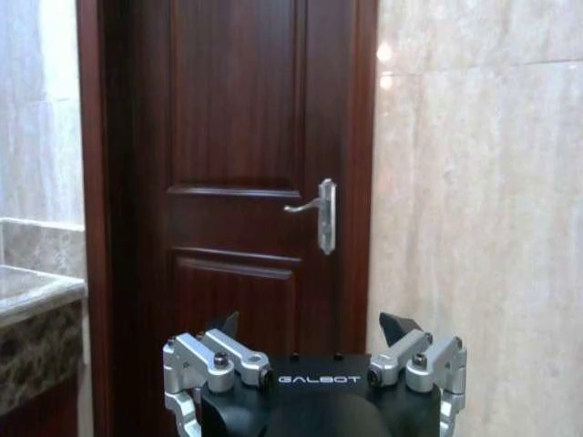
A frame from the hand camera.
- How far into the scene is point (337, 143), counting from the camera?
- I'd say 0.758 m.
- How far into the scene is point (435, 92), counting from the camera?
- I'd say 0.591 m.
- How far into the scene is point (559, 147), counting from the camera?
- I'd say 0.535 m.
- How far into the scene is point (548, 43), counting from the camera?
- I'd say 0.532 m.
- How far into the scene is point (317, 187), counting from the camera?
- I'd say 0.780 m.
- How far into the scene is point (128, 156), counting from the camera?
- I'd say 0.930 m.
